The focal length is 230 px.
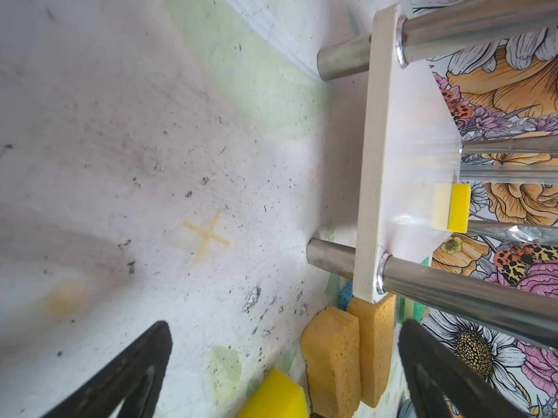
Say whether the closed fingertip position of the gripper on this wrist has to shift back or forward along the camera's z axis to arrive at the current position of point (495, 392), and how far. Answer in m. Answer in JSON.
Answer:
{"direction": "back", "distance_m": 0.034}

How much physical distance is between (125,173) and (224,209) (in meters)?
0.054

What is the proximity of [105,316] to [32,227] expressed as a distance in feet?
0.144

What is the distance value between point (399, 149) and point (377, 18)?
85 mm

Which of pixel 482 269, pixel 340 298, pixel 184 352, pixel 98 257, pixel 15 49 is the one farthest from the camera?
pixel 482 269

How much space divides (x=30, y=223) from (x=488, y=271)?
96.0 cm

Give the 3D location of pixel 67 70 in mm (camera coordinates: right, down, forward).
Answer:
(-78, -48, 89)

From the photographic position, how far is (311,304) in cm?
22.7

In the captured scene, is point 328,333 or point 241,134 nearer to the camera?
point 241,134

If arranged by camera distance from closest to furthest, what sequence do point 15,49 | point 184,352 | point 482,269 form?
point 15,49, point 184,352, point 482,269

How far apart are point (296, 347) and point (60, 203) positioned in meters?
0.197

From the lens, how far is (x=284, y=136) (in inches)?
6.98

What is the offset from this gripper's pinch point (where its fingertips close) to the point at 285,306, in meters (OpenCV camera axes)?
(0.003, 0.028, 0.103)

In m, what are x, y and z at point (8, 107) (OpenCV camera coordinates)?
(-0.089, -0.031, 0.080)

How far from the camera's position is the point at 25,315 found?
8.9cm

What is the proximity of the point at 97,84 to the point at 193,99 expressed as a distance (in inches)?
1.58

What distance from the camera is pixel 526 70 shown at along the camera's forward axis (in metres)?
0.436

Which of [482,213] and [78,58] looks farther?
[482,213]

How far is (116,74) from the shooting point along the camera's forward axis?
99 millimetres

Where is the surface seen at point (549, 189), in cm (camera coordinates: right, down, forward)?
(79.1, -5.4, 65.4)

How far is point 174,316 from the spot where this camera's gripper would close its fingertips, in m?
0.067

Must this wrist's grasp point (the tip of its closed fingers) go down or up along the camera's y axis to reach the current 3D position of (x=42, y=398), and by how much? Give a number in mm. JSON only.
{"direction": "down", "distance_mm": 20}

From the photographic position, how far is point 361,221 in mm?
166

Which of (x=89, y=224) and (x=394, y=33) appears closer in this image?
(x=89, y=224)

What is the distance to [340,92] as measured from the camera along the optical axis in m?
0.228

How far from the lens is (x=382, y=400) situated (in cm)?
44.2

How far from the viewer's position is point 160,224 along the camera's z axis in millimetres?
119
